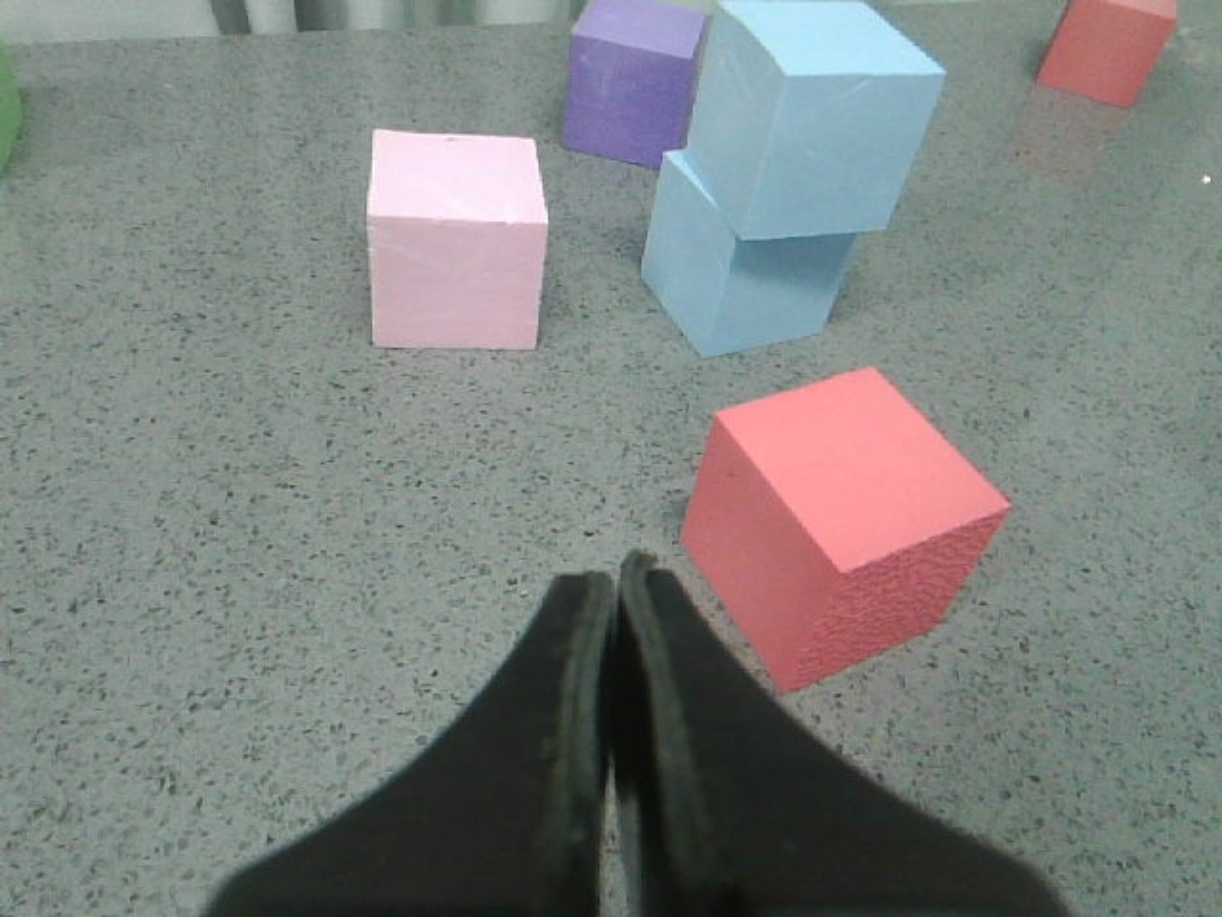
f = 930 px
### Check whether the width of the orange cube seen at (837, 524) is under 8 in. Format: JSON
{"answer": true}

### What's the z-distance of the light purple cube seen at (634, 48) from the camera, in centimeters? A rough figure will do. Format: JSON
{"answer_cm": 45}

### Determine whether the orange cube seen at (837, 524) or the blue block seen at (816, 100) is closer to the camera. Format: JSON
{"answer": "orange cube"}

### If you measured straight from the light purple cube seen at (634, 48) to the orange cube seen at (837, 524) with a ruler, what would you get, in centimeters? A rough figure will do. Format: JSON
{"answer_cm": 29}

